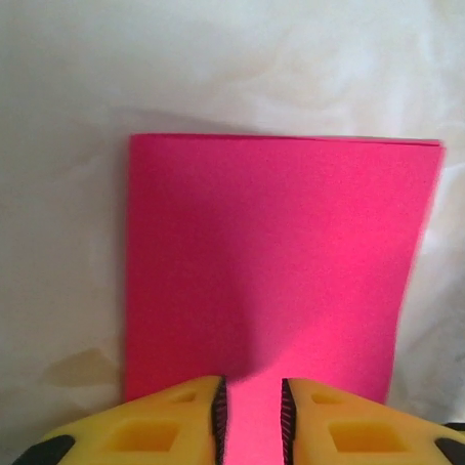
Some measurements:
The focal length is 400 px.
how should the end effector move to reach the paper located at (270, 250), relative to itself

0cm right, 3cm up, 1cm forward

